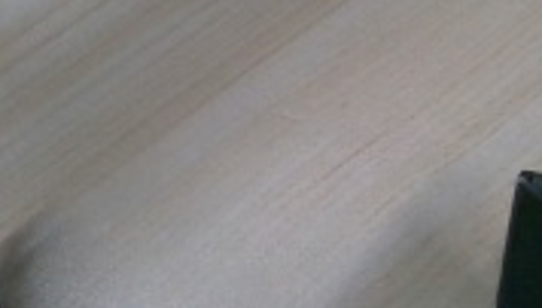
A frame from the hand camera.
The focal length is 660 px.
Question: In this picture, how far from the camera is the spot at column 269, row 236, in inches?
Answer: 4.3 inches

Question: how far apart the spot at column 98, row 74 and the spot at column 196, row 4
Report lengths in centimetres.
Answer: 2.5 centimetres

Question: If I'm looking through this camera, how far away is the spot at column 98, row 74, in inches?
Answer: 4.8 inches

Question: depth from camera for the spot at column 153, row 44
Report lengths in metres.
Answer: 0.126 metres

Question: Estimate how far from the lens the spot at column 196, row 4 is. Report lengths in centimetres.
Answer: 13.2 centimetres

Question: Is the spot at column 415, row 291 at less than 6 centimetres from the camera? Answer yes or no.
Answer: no

